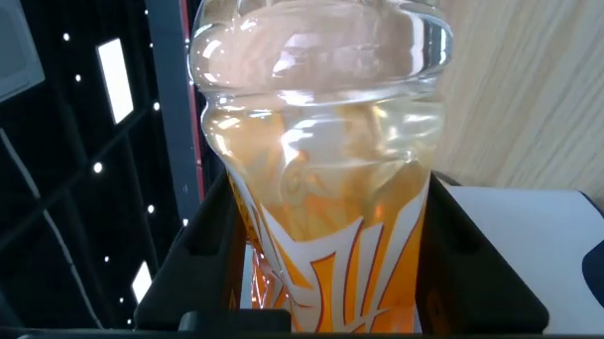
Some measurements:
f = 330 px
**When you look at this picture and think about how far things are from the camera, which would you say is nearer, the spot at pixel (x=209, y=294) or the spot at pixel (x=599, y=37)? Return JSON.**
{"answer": "spot at pixel (x=209, y=294)"}

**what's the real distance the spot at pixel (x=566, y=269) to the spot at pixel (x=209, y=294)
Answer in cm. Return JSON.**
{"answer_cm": 10.6}

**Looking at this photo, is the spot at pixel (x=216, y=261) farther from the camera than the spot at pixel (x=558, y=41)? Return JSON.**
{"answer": false}

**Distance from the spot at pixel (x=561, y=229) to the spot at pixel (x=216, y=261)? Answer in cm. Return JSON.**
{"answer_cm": 11.9}

